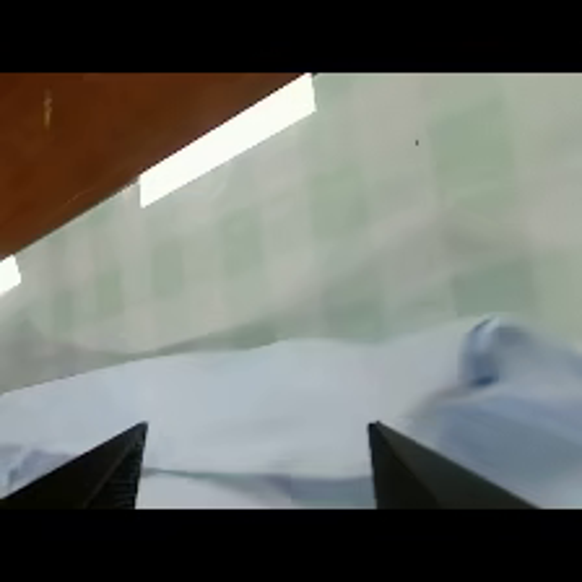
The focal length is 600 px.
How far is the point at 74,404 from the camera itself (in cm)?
52.3

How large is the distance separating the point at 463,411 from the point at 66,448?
0.369 m

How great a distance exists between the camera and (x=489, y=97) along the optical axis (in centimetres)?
28.0

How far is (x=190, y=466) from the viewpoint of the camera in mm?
417

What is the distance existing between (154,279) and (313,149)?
0.164 metres

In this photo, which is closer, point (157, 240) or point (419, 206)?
point (419, 206)

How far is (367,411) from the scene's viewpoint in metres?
0.318

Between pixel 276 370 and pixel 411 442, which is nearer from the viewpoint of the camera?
pixel 411 442

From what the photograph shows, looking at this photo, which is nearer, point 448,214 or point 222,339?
point 448,214

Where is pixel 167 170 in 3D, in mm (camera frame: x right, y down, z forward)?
(-63, -114, 443)

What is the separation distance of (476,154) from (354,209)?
7.0 cm

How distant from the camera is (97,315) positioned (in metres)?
0.500

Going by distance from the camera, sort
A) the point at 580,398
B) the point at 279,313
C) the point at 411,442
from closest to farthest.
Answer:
1. the point at 411,442
2. the point at 580,398
3. the point at 279,313

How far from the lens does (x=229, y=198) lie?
0.397 m

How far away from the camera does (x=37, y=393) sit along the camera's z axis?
567 mm

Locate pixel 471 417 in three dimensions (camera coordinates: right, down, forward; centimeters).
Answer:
(10.4, 4.4, 28.2)

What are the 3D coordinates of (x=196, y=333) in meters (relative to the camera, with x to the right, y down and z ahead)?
(-0.040, 0.007, 0.417)

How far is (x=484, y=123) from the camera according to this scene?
28.1 centimetres

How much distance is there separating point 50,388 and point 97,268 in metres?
0.130

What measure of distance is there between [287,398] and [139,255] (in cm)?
18.0

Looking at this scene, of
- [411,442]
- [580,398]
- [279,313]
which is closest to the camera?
[411,442]

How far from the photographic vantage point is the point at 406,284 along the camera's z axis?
12.03 inches

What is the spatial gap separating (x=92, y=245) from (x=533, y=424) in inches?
14.74
